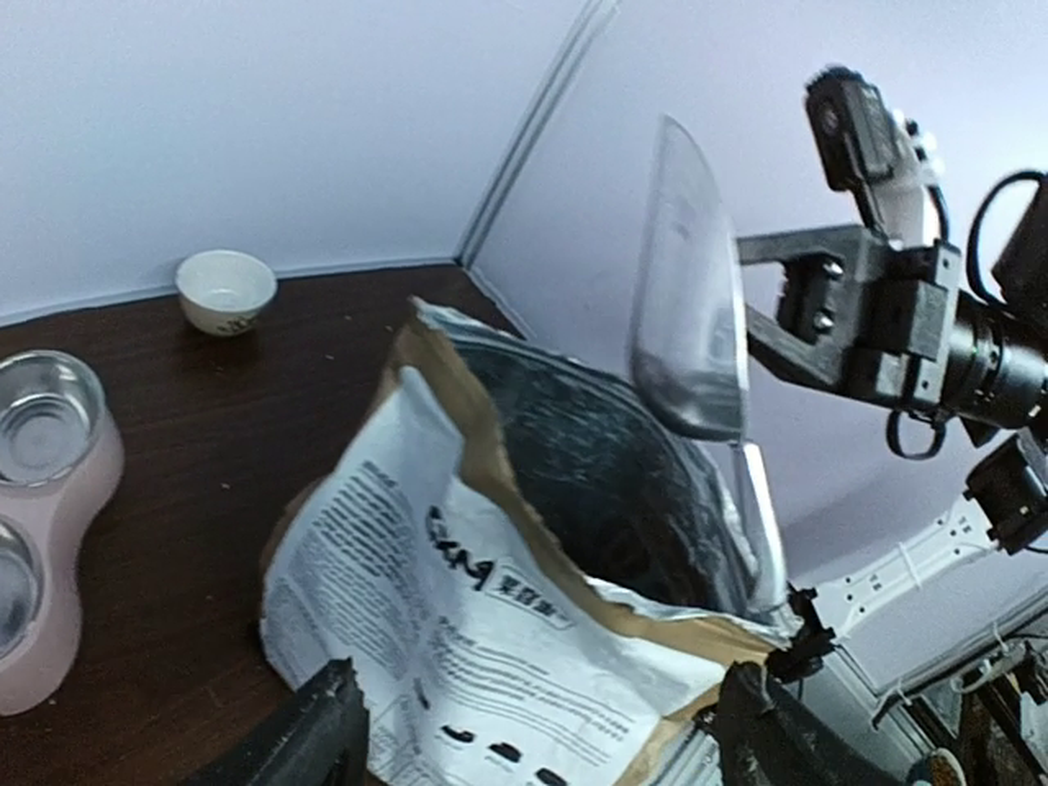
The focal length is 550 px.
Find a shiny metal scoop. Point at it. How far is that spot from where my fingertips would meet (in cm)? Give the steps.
Where the fingertips would meet: pixel (544, 695), depth ≈ 9.3 cm
Shiny metal scoop: pixel (690, 372), depth ≈ 16.5 cm
Forward = object depth - fingertip depth = 16.5 - 9.3 = 7.2 cm
Right of the fingertips ≈ 4.5 cm
Down from the fingertips ≈ -6.4 cm
Distance = sqrt(forward^2 + right^2 + down^2) = sqrt(7.2^2 + 4.5^2 + (-6.4)^2) = 10.6 cm
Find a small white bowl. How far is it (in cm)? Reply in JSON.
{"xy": [226, 287], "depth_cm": 57.6}
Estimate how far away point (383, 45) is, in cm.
55.1
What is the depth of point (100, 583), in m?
0.329
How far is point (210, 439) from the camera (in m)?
0.473
